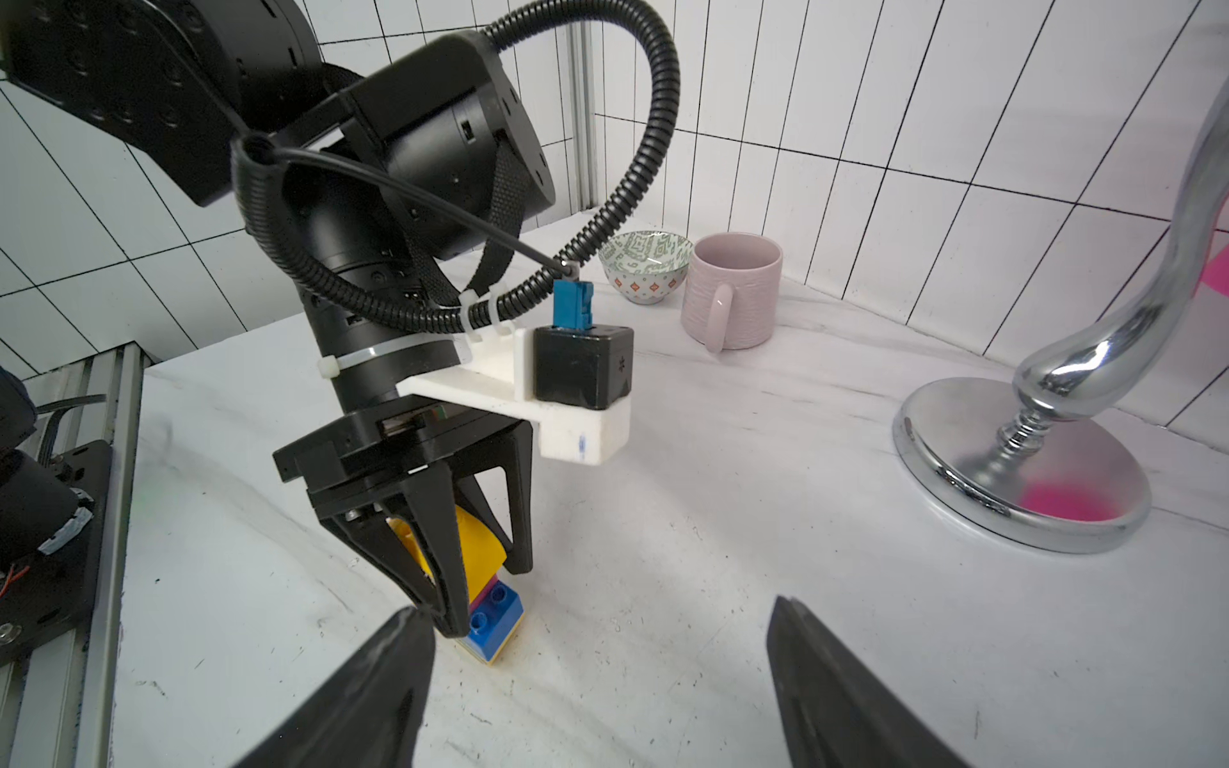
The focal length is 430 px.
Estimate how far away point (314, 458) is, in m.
0.174
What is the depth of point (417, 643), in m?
0.089
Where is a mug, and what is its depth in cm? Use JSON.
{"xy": [731, 292], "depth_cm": 39.9}
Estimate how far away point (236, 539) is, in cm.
33.1
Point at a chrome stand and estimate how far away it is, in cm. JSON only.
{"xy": [1013, 457], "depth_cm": 31.6}
